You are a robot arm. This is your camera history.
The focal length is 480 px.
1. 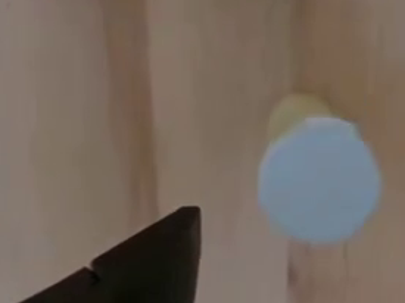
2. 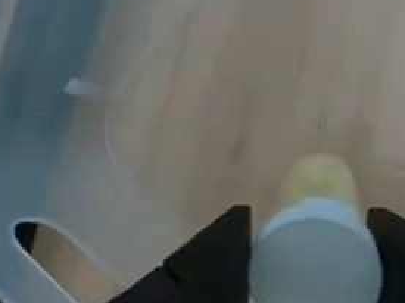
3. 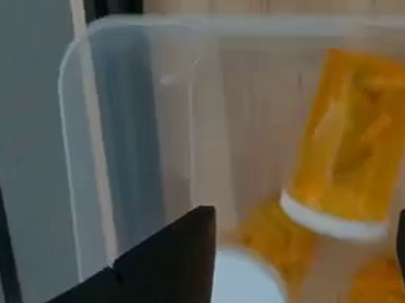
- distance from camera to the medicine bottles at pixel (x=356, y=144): 0.160 meters
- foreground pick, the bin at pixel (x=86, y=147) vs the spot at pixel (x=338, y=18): The spot at pixel (x=338, y=18)
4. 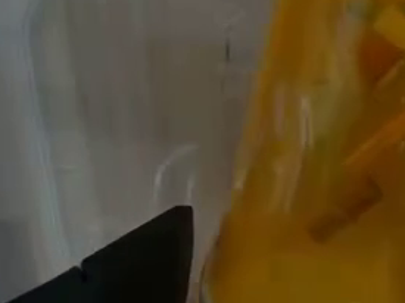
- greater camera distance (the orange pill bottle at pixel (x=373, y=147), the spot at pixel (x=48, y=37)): The spot at pixel (x=48, y=37)
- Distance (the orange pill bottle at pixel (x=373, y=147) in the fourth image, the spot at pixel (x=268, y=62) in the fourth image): 0.025 meters
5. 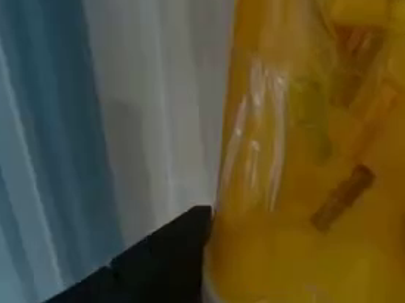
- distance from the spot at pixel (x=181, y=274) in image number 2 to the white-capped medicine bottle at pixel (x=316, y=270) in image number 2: 0.026 meters
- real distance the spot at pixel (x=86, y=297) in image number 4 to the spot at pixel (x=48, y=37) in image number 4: 0.062 meters
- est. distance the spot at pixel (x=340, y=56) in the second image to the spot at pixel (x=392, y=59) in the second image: 0.016 meters
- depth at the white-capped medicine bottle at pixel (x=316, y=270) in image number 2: 0.084 meters
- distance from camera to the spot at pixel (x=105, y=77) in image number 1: 0.162 meters
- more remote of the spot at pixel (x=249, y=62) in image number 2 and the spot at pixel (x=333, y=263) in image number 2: The spot at pixel (x=249, y=62) in image number 2
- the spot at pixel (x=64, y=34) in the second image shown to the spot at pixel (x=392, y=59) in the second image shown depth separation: 0.025 meters
